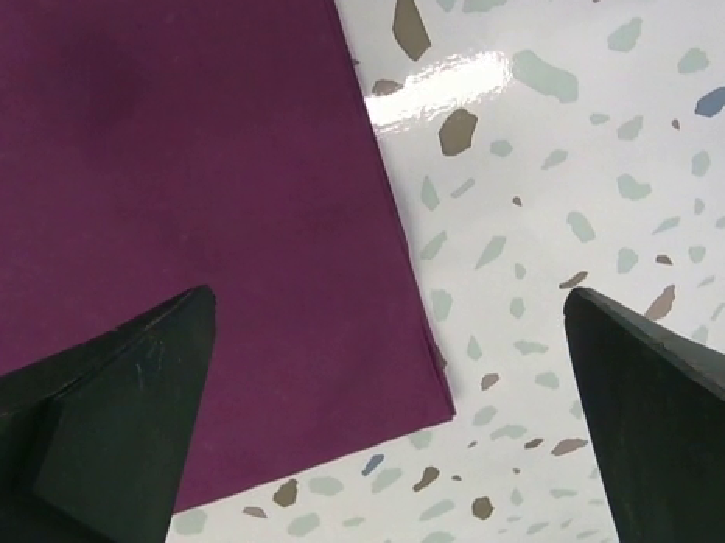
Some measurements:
- L/R offset from the gripper to the maroon cloth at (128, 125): Left 8.9 centimeters
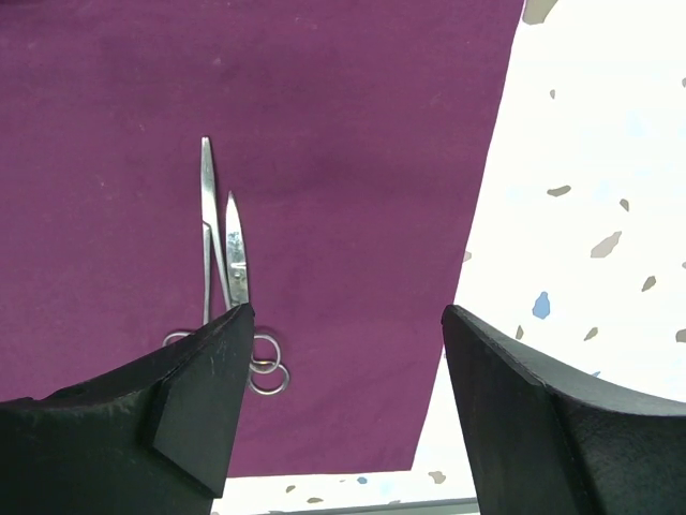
- L/R offset from the gripper to the maroon cloth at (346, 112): Left 0.1 centimeters
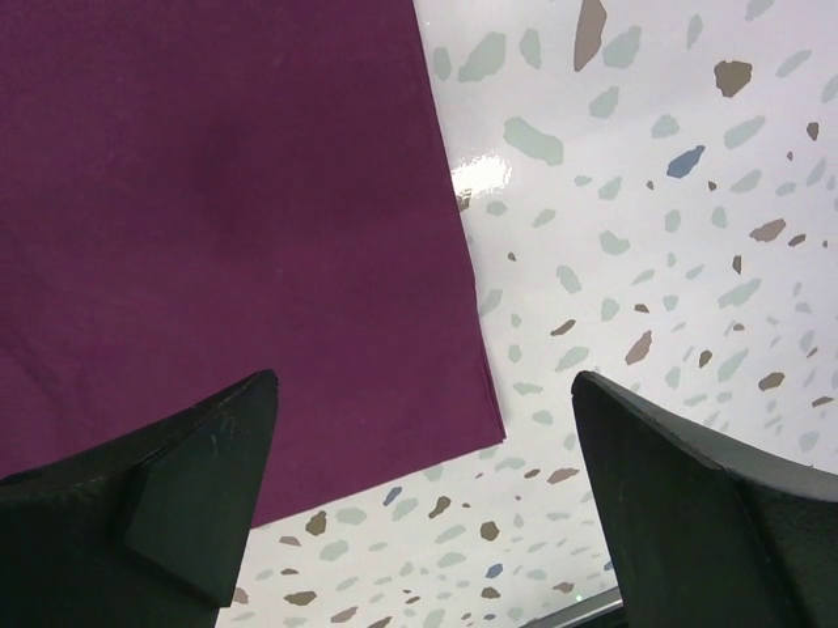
- L/R offset from the gripper to the maroon cloth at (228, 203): Left 7.6 centimeters
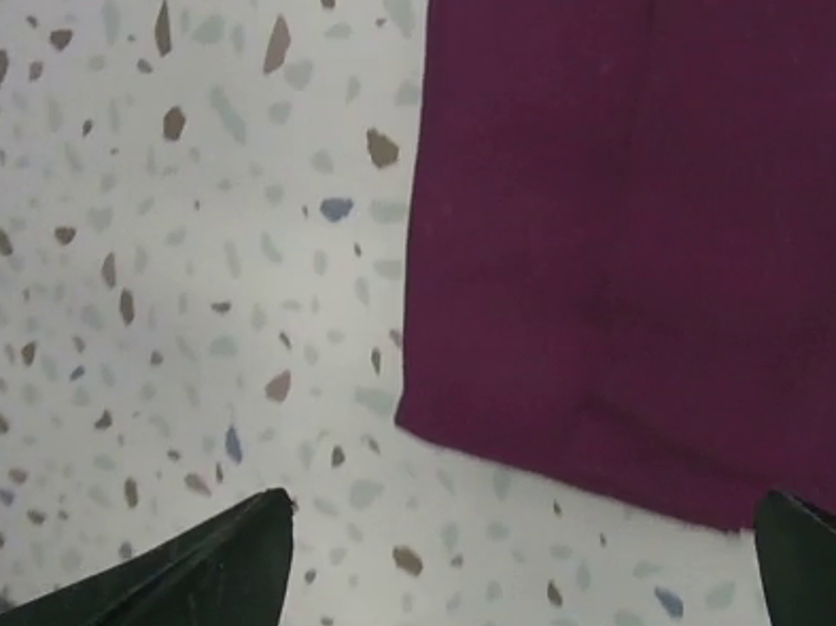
- L/R offset from the gripper to the maroon cloth at (794, 179): Right 8.9 centimeters
